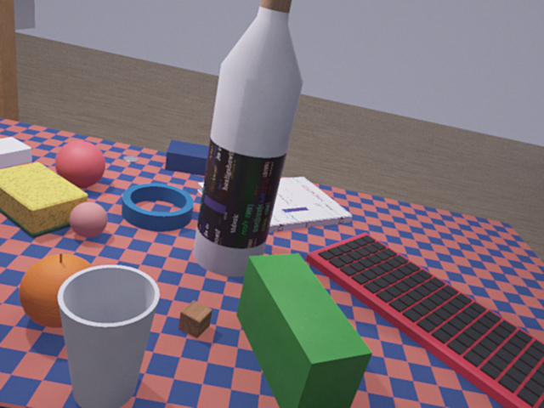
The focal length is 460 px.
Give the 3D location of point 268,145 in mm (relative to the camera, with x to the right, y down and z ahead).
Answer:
(-4, -61, 476)

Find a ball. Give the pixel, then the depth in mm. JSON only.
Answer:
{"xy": [80, 164], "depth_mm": 622}

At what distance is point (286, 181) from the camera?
80.3cm

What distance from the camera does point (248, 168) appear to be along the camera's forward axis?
483mm

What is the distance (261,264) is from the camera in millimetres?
445

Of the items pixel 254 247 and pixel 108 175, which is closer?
pixel 254 247

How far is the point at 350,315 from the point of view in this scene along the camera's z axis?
525mm

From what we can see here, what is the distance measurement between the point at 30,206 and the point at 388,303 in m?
0.427

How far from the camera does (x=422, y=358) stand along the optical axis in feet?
1.594

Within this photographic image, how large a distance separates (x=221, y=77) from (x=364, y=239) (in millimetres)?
323

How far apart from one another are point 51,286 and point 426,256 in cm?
51.6

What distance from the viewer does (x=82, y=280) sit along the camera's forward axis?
1.146 ft

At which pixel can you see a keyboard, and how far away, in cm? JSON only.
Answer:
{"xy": [439, 320], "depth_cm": 52.4}

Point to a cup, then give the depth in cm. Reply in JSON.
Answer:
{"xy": [110, 345], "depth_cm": 31.6}

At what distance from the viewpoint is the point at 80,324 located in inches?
11.98

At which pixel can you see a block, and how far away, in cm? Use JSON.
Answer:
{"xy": [300, 335], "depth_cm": 36.7}

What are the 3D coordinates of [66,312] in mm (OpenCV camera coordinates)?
(-138, 73, 309)

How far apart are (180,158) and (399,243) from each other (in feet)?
1.246

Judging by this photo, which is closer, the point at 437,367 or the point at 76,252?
the point at 437,367

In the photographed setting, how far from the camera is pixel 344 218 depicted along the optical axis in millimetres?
728

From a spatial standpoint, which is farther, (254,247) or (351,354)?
(254,247)
